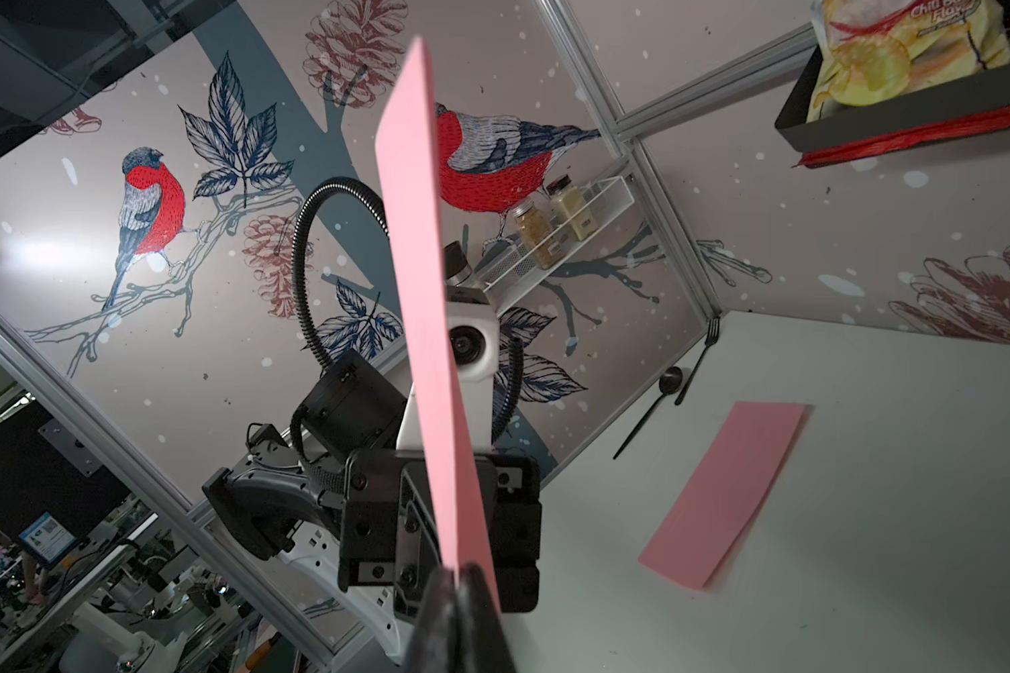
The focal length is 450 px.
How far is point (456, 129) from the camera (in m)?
0.82
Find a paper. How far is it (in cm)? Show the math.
Position in the image: (728, 486)
Edges: (669, 579), (779, 403)
Size in the image = sqrt((779 - 669)**2 + (579 - 403)**2) = 208 px
True size ~ 30.1 cm
Depth = focal length * true size / size in the image = 450 * 30.1 / 208 = 65.1 cm
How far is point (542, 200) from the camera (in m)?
0.80
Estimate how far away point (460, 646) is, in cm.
7.7
